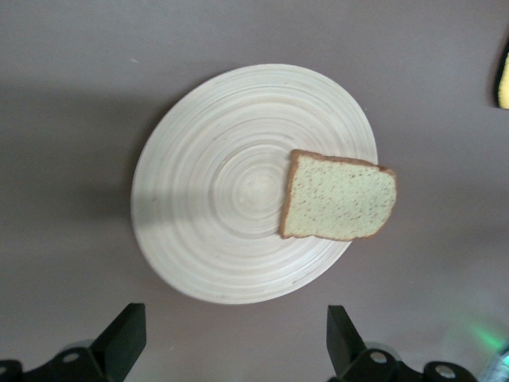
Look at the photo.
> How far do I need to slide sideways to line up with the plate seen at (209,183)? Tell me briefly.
I'd say 0.044 m left.
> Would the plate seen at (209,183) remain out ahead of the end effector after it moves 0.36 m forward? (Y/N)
N
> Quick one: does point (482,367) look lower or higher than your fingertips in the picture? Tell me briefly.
Point (482,367) is lower in the picture.
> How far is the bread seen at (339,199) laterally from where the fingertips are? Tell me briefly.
Roughly 0.114 m right.
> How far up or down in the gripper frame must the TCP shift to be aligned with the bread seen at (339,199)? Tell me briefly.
Target offset 0.036 m up.
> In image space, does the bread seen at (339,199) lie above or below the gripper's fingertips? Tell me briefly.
The bread seen at (339,199) appears above the gripper's fingertips in the picture.
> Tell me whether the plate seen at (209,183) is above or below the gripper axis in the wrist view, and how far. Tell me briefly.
Approximately 0.058 m up.
